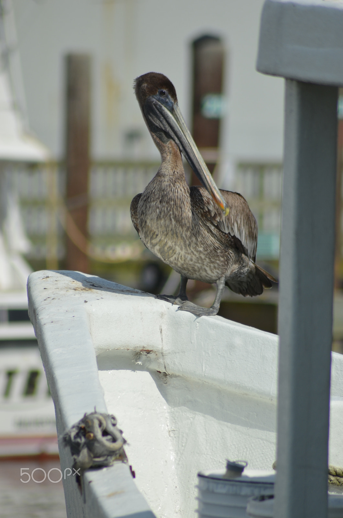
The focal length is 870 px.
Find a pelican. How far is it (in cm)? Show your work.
Location: (192, 211)
Endpoints: (140, 76), (217, 312)
Size in pixels = √((217 − 140)² + (312 − 76)²) = 248 px
Real size ≈ 63.2 cm
Depth = focal length × real size ÷ size in pixels = 870 × 63.2 ÷ 248 = 221.7 cm
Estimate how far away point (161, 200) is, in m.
2.182
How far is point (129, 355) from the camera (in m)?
1.947
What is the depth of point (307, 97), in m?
1.219
